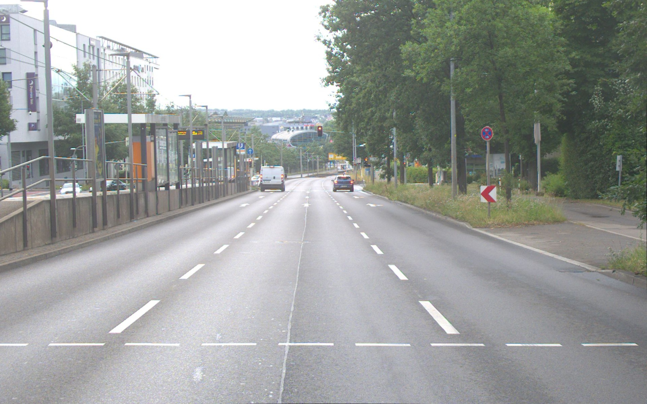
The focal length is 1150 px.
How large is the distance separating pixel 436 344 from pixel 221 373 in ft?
8.17

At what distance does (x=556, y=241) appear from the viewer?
27.4 m

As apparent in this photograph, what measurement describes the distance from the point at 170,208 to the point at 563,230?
16014 millimetres

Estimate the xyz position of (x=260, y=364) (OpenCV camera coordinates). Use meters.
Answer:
(-0.51, 1.38, 9.61)

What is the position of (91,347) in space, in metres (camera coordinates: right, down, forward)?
(-2.09, 1.36, 10.50)

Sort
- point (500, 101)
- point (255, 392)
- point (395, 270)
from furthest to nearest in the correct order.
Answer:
point (500, 101)
point (395, 270)
point (255, 392)

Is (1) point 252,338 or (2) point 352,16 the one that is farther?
(2) point 352,16

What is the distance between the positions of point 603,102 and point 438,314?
3768 cm

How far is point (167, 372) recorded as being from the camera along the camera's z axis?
9.22 metres

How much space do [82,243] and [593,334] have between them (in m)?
15.3

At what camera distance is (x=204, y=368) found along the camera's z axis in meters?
9.32

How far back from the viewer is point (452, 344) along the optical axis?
10.8 meters

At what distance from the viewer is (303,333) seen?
37.7 feet

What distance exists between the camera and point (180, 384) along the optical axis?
867 centimetres

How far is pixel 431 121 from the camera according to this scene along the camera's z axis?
48.3 metres

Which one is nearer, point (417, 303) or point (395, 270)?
point (417, 303)

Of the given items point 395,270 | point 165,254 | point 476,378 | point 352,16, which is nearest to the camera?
point 476,378

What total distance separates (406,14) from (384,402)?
37.4m

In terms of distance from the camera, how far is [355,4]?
1758 inches

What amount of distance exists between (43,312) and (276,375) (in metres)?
5.09

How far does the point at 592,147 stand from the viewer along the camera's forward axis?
49.5 meters

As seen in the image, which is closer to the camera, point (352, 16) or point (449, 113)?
point (352, 16)

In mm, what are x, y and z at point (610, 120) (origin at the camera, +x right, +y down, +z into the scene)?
(12010, -3198, 47959)
